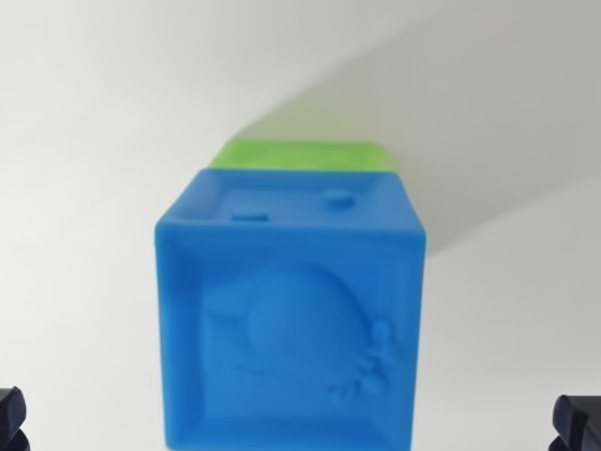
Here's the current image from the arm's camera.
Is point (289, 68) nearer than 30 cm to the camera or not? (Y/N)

Y

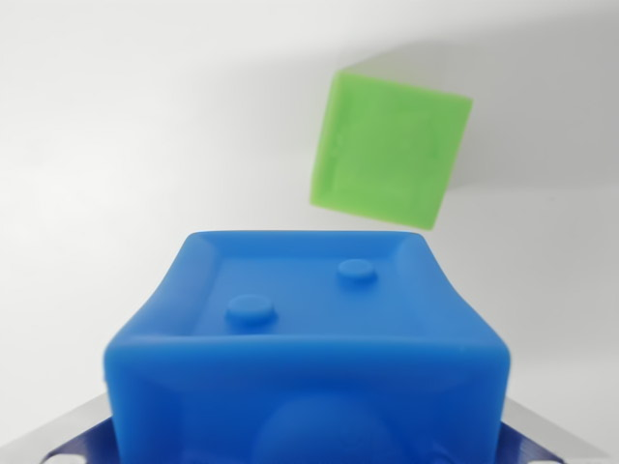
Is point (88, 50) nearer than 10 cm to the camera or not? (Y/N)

N

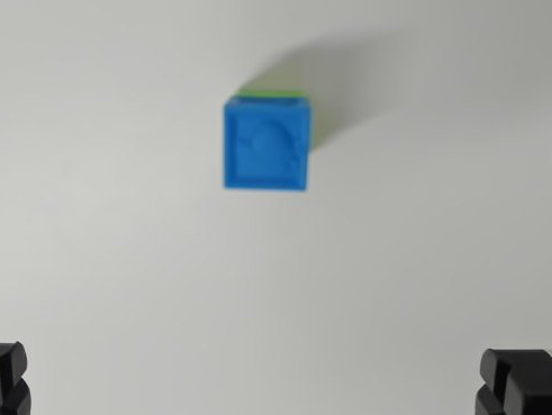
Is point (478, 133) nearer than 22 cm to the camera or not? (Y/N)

N

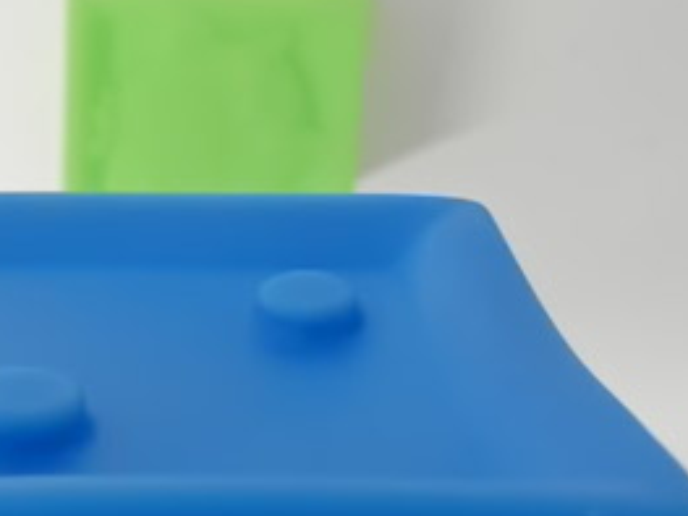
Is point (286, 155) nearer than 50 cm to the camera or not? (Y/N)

Y

